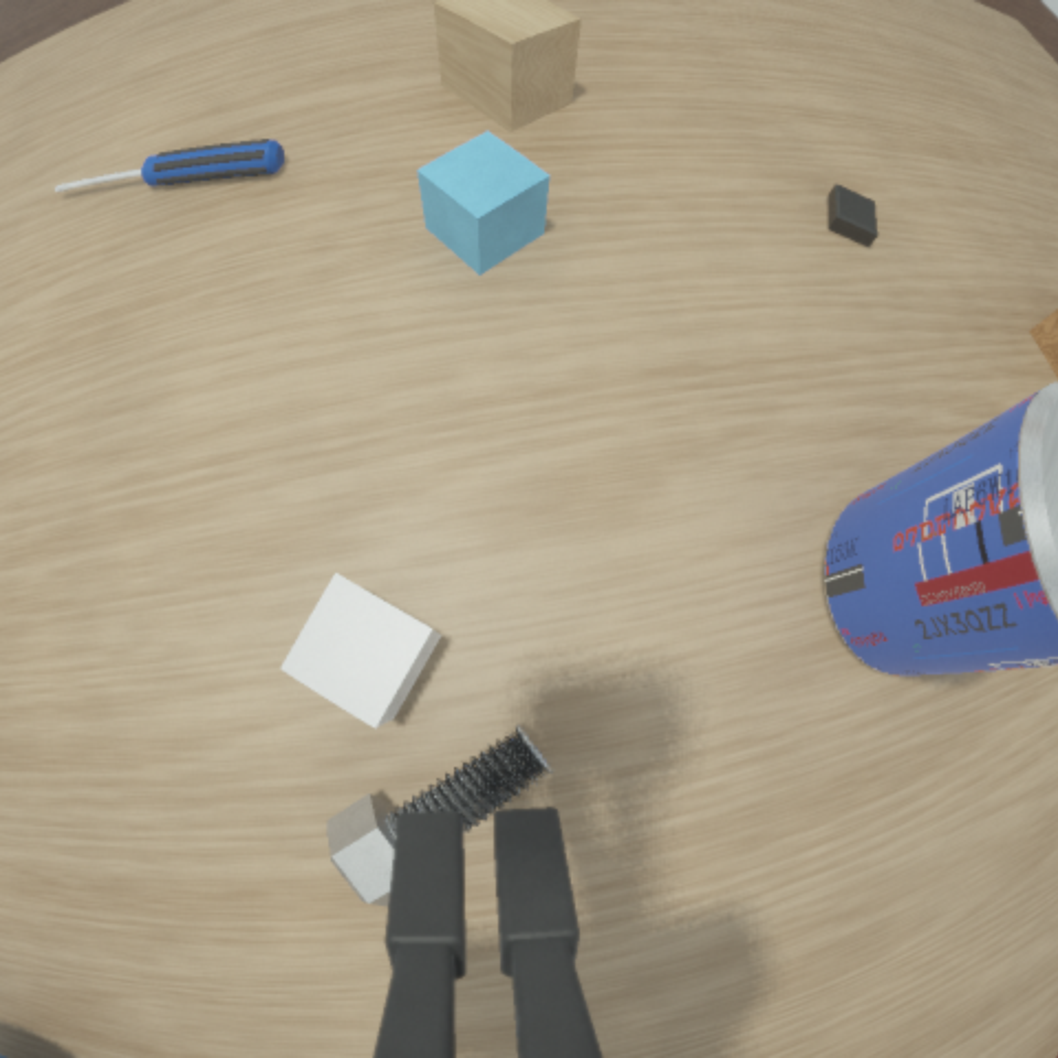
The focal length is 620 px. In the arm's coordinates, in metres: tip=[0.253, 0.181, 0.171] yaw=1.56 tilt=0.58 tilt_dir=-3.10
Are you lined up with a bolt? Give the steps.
Bolt: at (461, 792)
Spot straight below the gripper: (484, 756)
Error right in the picture: about -0.007 m
Error up in the picture: about -0.011 m
Picture right, in the arm's axes = (cos(yaw), sin(yaw)) = (cos(1.56), sin(1.56)) = (0.011, 1.000)
Picture up, in the arm's axes = (-sin(yaw), cos(yaw)) = (-1.000, 0.011)
Move = error right * picture right + error up * picture up = -0.007 * (0.011, 1.000) + (-0.011) * (-1.000, 0.011) = (0.011, -0.007) m
Target = tip + move = (0.253, 0.181) + (0.011, -0.007) = (0.264, 0.174) m
Length of the move = sqrt(0.011^2 + (-0.007)^2) = 0.013 m
Lined up (within 0.02 m)? 0.013 < 0.02, so yes
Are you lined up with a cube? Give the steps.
Cube: at (360, 653)
Spot straight below the gripper: (484, 756)
Error right in the picture: about -0.034 m
Error up in the picture: about 0.032 m
Picture right, in the arm's axes = (cos(yaw), sin(yaw)) = (cos(1.56), sin(1.56)) = (0.011, 1.000)
Picture up, in the arm's axes = (-sin(yaw), cos(yaw)) = (-1.000, 0.011)
Move = error right * picture right + error up * picture up = -0.034 * (0.011, 1.000) + 0.032 * (-1.000, 0.011) = (-0.032, -0.034) m
Target = tip + move = (0.253, 0.181) + (-0.032, -0.034) = (0.221, 0.147) m
Length of the move = sqrt((-0.032)^2 + (-0.034)^2) = 0.047 m
Lined up (within 0.02 m)? 0.047 >= 0.02, so no
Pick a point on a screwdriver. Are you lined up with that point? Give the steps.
Screwdriver: at (201, 164)
Spot straight below the gripper: (484, 756)
Error right in the picture: about -0.126 m
Error up in the picture: about 0.257 m
Picture right, in the arm's axes = (cos(yaw), sin(yaw)) = (cos(1.56), sin(1.56)) = (0.011, 1.000)
Picture up, in the arm's axes = (-sin(yaw), cos(yaw)) = (-1.000, 0.011)
Move = error right * picture right + error up * picture up = -0.126 * (0.011, 1.000) + 0.257 * (-1.000, 0.011) = (-0.258, -0.123) m
Target = tip + move = (0.253, 0.181) + (-0.258, -0.123) = (-0.005, 0.058) m
Length of the move = sqrt((-0.258)^2 + (-0.123)^2) = 0.286 m
Lined up (within 0.02 m)? 0.286 >= 0.02, so no
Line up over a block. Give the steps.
Block: at (483, 201)
Spot straight below the gripper: (484, 756)
Error right in the picture: about 0.008 m
Error up in the picture: about 0.188 m
Picture right, in the arm's axes = (cos(yaw), sin(yaw)) = (cos(1.56), sin(1.56)) = (0.011, 1.000)
Picture up, in the arm's axes = (-sin(yaw), cos(yaw)) = (-1.000, 0.011)
Move = error right * picture right + error up * picture up = 0.008 * (0.011, 1.000) + 0.188 * (-1.000, 0.011) = (-0.188, 0.010) m
Target = tip + move = (0.253, 0.181) + (-0.188, 0.010) = (0.065, 0.191) m
Length of the move = sqrt((-0.188)^2 + 0.010^2) = 0.188 m
Lined up before moving (within 0.02 m)? 0.188 >= 0.02, so no
